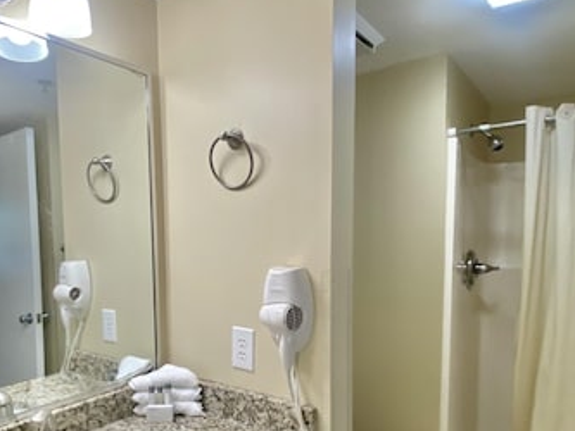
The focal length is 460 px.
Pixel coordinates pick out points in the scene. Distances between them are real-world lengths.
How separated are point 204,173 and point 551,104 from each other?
2.17m

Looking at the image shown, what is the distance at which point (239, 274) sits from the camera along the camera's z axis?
1356mm

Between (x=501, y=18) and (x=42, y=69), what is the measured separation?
1556 mm

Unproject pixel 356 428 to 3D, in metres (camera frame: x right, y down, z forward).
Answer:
(0.36, 1.14, 2.33)

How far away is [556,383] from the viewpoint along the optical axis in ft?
6.60

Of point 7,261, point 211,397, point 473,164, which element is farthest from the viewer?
point 473,164

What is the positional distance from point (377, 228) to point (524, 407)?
1060 mm

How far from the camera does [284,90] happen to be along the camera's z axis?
1.31 meters

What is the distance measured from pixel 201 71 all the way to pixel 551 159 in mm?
1546

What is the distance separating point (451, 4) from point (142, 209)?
1235mm

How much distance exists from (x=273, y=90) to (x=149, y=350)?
0.90 metres

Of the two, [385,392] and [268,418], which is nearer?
[268,418]

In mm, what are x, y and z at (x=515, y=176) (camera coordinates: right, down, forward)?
(1241, -184, 2724)

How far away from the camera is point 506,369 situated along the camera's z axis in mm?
2651

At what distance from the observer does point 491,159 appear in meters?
2.77

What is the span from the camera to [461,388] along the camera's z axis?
233 centimetres

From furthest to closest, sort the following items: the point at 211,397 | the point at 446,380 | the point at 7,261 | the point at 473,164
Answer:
1. the point at 473,164
2. the point at 446,380
3. the point at 211,397
4. the point at 7,261

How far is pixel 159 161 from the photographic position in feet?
5.02

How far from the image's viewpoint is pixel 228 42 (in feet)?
4.66

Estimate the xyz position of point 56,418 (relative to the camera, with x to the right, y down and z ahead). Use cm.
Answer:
(-63, 55, 112)

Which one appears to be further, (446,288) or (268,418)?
(446,288)

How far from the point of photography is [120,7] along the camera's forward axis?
147cm

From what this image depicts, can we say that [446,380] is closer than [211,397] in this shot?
No
